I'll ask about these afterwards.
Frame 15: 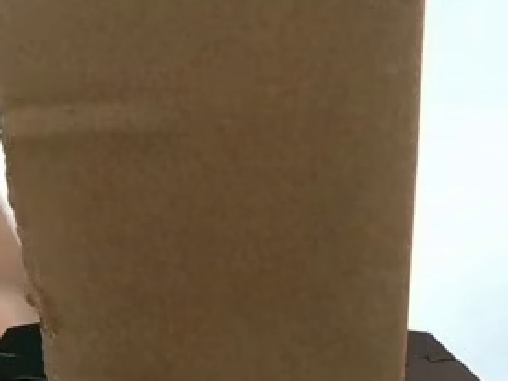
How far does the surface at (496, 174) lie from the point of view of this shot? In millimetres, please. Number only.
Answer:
550
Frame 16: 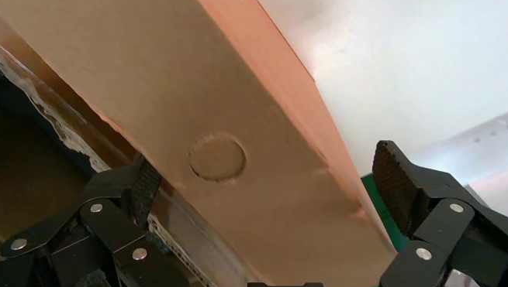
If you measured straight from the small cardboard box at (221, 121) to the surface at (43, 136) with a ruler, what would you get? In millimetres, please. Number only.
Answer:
413
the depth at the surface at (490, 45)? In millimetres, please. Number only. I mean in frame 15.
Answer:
548
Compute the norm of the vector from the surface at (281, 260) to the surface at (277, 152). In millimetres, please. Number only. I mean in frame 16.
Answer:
50
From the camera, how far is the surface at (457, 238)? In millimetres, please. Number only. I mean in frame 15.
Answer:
549
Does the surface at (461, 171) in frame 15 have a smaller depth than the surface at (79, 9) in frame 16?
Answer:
No
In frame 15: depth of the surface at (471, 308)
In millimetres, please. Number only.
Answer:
551
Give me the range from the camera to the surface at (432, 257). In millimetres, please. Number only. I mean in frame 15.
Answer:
547
